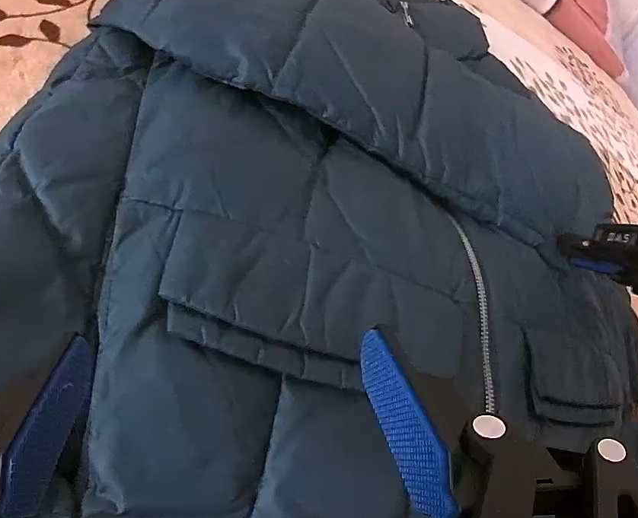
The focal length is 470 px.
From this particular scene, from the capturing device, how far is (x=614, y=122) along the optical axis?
2.643 feet

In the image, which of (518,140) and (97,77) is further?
(518,140)

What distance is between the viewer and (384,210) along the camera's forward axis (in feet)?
0.788

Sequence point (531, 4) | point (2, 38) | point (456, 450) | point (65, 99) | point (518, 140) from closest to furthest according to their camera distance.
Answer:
1. point (456, 450)
2. point (65, 99)
3. point (2, 38)
4. point (518, 140)
5. point (531, 4)

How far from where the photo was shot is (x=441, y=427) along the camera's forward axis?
0.276 feet

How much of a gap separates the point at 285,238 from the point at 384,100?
0.127m

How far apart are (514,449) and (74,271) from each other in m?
0.157

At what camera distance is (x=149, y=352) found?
15.7 centimetres

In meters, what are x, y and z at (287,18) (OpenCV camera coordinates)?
(-0.014, -0.142, 0.250)

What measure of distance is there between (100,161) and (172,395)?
0.103 m

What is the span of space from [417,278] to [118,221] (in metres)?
0.141

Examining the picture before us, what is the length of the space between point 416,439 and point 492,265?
0.215 metres

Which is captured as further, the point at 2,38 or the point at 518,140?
the point at 518,140

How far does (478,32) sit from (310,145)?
39.3 centimetres

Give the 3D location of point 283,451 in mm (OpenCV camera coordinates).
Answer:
(-11, 76, 172)

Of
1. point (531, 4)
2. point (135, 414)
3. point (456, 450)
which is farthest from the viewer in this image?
point (531, 4)

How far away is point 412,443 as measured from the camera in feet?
0.295

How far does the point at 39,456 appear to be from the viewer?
0.072m

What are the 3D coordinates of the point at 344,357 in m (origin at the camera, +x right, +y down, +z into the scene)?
(0.011, 0.040, 0.187)

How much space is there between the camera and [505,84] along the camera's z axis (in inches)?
18.83

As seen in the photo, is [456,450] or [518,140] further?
[518,140]

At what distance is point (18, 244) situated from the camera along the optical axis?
0.145 metres

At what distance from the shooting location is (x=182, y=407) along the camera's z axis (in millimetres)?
157
